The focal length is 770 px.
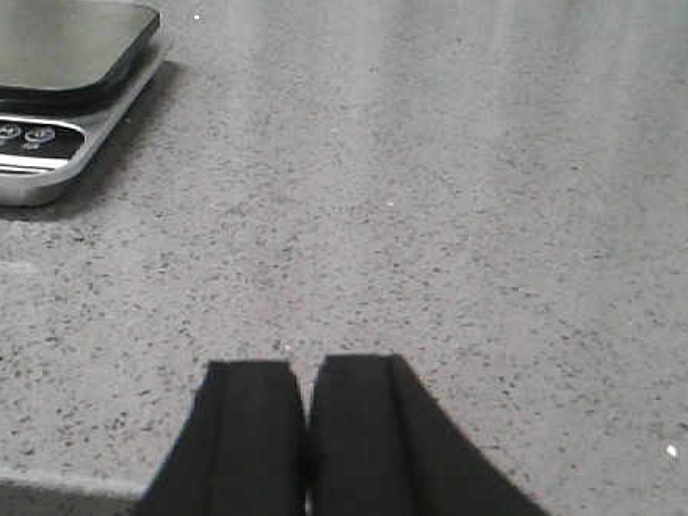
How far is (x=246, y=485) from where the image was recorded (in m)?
0.081

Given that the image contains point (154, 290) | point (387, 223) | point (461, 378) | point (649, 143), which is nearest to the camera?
point (461, 378)

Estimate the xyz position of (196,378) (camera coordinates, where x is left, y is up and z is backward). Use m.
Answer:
(0.044, -0.036, -0.233)

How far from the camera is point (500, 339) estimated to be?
0.262 m

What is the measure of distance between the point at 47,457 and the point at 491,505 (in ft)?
0.519

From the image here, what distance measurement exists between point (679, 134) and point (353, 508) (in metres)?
0.398

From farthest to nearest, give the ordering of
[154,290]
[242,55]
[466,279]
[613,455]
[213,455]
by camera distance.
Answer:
[242,55]
[466,279]
[154,290]
[613,455]
[213,455]

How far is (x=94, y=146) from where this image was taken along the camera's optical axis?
12.44 inches

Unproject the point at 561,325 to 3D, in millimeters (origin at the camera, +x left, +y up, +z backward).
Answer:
(-74, -23, -272)

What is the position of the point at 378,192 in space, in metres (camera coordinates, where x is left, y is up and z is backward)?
(-0.015, 0.029, -0.343)

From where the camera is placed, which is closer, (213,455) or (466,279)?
(213,455)

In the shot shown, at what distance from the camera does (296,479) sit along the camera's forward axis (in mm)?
85

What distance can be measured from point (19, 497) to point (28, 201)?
13.7cm

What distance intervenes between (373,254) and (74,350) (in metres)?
0.117

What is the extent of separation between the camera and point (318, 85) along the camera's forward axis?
453 mm

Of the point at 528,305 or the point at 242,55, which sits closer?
the point at 528,305

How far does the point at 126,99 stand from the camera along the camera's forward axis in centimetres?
35.7

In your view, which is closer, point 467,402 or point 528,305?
point 467,402

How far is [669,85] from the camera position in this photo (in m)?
0.493

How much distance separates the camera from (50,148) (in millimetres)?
308

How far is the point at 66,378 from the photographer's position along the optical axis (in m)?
0.228

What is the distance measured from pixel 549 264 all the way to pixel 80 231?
182 millimetres

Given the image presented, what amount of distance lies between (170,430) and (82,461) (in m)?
0.024
